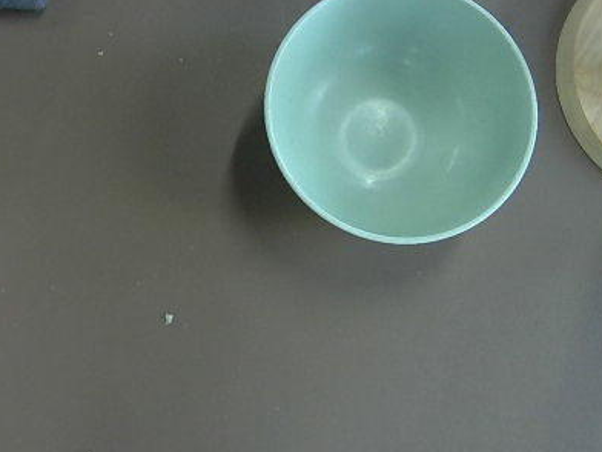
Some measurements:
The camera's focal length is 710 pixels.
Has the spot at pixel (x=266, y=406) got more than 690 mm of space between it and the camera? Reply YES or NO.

NO.

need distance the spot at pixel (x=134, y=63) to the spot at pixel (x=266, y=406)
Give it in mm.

~206 mm.

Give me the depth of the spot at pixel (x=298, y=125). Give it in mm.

~379 mm.

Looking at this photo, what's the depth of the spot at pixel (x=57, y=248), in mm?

~384 mm.

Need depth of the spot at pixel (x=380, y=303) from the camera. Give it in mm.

~399 mm.

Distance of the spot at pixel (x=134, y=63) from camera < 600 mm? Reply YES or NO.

YES.

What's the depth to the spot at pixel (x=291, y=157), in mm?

~361 mm.

